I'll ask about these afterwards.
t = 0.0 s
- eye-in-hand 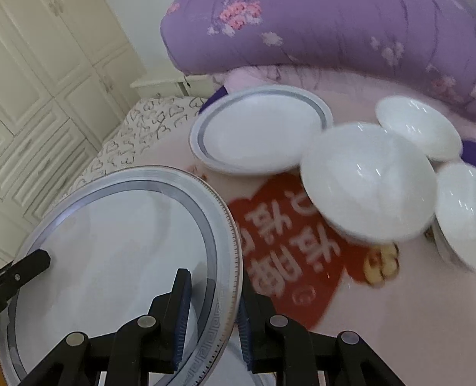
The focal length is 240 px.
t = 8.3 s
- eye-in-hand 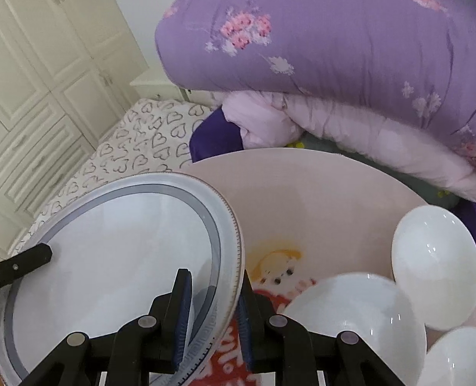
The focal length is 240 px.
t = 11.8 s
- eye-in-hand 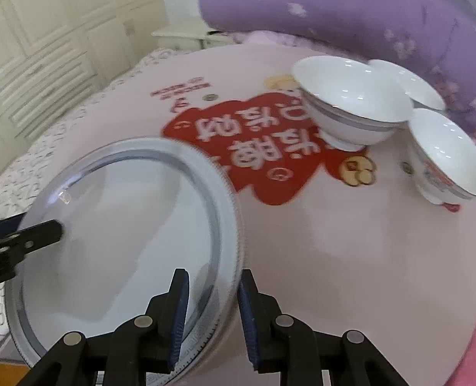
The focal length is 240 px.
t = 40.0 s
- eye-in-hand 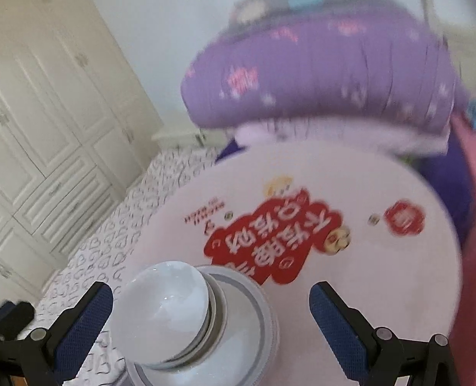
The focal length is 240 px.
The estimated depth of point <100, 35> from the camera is 1487mm.
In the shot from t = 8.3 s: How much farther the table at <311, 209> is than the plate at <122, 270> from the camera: 128mm.
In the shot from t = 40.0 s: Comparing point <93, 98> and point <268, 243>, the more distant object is point <93, 98>.
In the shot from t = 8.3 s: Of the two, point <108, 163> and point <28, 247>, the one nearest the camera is point <28, 247>.
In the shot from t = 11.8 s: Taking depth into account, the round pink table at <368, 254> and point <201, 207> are 138mm apart.
